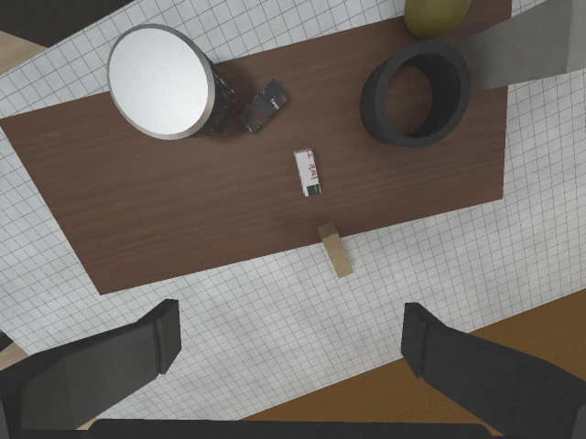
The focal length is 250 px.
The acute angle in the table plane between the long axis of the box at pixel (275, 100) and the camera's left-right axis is 42°.
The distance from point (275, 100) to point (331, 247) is 7 inches.
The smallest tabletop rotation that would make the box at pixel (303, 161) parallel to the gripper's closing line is 76°.
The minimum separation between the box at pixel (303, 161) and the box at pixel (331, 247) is 2 inches.
